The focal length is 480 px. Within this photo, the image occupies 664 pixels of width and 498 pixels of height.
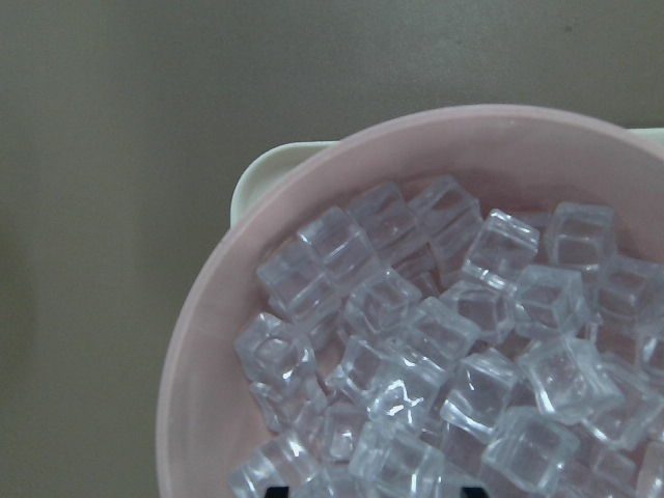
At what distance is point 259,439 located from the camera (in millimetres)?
196

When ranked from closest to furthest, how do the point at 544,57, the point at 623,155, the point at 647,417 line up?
the point at 623,155 → the point at 647,417 → the point at 544,57

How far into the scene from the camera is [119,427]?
0.820 ft

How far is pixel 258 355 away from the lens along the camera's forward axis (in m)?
0.18

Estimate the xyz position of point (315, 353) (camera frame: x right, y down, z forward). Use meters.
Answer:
(-0.007, 0.042, 0.189)

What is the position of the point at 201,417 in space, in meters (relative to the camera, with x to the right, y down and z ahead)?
(-0.045, 0.058, 0.163)

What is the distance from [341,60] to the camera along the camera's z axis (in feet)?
0.82

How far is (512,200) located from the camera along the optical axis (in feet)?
0.63

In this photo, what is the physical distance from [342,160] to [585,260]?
0.10 meters

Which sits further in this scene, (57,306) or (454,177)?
(57,306)

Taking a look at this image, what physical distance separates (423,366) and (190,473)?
0.289 feet

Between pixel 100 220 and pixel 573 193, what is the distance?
22.7 centimetres

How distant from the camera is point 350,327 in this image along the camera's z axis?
18.8cm

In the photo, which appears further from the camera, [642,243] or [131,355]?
[131,355]

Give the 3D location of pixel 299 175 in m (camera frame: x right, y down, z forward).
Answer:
(-0.010, -0.022, 0.148)

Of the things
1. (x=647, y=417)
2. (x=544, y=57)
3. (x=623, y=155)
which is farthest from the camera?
(x=544, y=57)

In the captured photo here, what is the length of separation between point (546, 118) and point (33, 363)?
0.27 metres

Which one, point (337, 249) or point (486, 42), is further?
point (486, 42)

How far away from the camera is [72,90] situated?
0.854ft

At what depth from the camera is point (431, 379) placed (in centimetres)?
17.7

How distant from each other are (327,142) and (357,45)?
2.29 inches

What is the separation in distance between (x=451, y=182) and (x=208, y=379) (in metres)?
0.12

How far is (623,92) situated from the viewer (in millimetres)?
238
